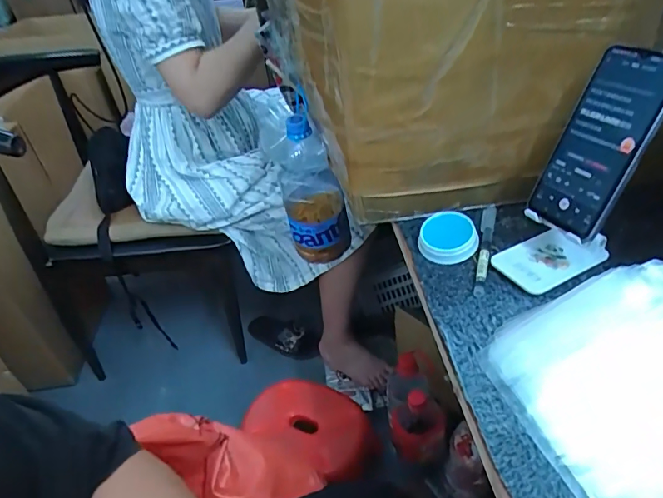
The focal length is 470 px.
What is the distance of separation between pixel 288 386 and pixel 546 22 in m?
0.826

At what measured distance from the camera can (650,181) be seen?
45.8 centimetres

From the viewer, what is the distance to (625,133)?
1.261ft

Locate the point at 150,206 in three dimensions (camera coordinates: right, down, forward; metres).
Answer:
(-0.383, -0.090, 1.023)

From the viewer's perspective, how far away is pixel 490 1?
39.8 cm

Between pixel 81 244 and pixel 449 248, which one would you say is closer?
pixel 449 248

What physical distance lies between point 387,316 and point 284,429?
44.1cm

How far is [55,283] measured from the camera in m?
1.085

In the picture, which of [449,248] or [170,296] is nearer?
[449,248]

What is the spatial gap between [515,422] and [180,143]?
886 millimetres

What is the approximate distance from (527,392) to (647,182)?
266mm

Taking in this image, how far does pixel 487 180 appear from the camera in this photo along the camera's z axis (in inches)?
20.22

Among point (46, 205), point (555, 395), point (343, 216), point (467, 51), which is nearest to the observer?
point (555, 395)

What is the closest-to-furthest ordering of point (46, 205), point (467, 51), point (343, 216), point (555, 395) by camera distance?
point (555, 395) < point (467, 51) < point (343, 216) < point (46, 205)

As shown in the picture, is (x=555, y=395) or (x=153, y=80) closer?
(x=555, y=395)

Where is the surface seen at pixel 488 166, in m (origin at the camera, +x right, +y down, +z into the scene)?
(0.170, -0.089, 0.500)

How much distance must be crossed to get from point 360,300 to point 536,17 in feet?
2.965

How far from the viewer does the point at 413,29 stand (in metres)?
0.417

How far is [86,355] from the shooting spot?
1.184 meters

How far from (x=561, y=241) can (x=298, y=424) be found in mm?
672

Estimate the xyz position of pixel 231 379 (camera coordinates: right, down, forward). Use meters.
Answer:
(-0.268, 0.352, 1.280)

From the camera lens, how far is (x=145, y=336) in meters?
1.173

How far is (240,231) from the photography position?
103.6cm
